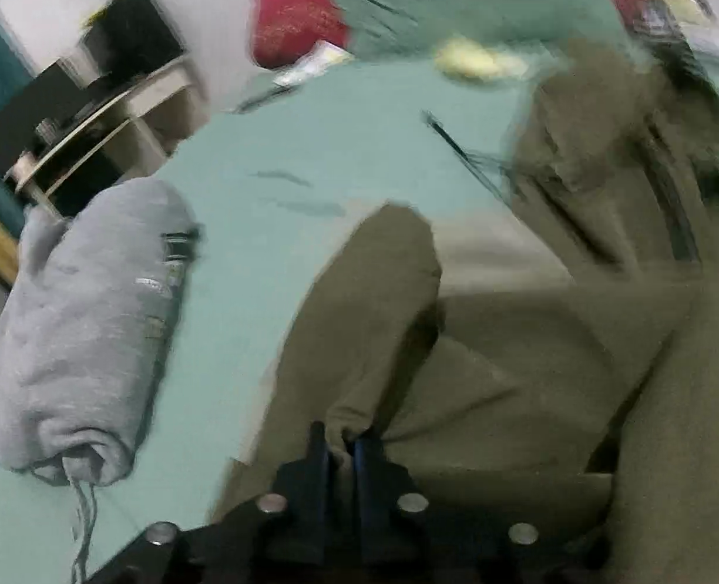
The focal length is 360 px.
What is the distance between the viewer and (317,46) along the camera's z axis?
2.777 feet

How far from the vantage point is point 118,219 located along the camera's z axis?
275 millimetres

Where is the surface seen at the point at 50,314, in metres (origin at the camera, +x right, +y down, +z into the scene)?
(-0.258, 0.009, 0.219)

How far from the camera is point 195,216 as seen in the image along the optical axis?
46.1 centimetres

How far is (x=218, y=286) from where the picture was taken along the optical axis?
1.078 ft

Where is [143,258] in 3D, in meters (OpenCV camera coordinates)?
(-0.175, -0.032, 0.255)

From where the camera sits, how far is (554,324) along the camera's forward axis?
0.552 ft

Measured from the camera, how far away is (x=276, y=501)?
0.071 metres

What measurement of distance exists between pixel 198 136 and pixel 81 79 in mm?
1165

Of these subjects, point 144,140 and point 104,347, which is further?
point 144,140

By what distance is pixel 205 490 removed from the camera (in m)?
0.192

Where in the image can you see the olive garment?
(538, 366)

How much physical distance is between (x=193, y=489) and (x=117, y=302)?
147mm

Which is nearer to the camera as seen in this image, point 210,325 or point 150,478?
point 150,478

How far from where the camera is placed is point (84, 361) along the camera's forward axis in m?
0.191

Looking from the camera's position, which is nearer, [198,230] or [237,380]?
[237,380]

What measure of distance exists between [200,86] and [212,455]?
6.138 feet

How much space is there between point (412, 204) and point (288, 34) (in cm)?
89.7
